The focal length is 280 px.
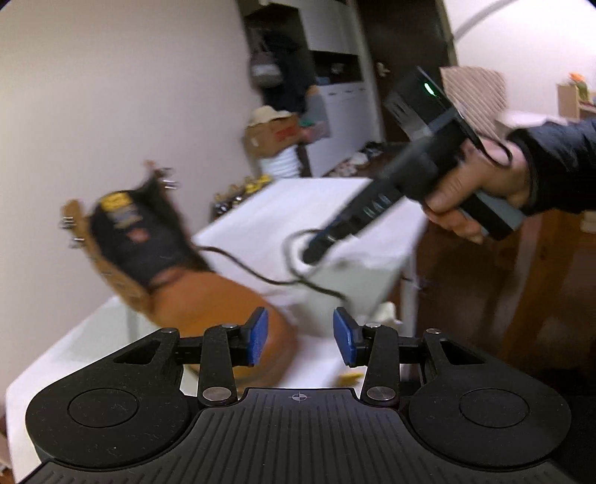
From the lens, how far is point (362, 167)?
2.785 metres

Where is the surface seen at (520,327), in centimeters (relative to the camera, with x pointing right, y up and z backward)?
(61.2, -23.1, -56.6)

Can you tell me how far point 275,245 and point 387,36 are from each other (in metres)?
3.441

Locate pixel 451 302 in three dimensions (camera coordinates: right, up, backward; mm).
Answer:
(697, -265, -1125)

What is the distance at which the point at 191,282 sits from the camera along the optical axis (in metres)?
0.243

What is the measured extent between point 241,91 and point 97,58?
1.248 m

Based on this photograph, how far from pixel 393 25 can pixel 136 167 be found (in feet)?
10.370

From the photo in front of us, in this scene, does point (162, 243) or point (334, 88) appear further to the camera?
point (334, 88)

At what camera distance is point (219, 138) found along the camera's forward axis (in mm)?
1981

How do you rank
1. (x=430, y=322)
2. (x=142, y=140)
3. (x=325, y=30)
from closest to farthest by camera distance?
(x=430, y=322) < (x=142, y=140) < (x=325, y=30)

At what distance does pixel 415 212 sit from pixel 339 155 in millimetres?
2367

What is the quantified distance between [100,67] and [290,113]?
153.2 centimetres

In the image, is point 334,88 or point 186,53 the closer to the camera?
point 186,53

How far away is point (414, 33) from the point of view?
92.34 inches

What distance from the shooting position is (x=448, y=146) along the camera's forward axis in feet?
0.631

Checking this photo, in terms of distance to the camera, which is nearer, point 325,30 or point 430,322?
point 430,322

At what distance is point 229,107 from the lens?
1.977 meters

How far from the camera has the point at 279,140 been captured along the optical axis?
2.084m

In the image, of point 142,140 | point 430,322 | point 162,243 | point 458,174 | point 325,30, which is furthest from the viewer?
point 325,30

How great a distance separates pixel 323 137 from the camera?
7.960ft

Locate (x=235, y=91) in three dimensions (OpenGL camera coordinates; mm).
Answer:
(-530, 1255, -1984)

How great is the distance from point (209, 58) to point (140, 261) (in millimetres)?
2122

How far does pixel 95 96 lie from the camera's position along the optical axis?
1114 millimetres
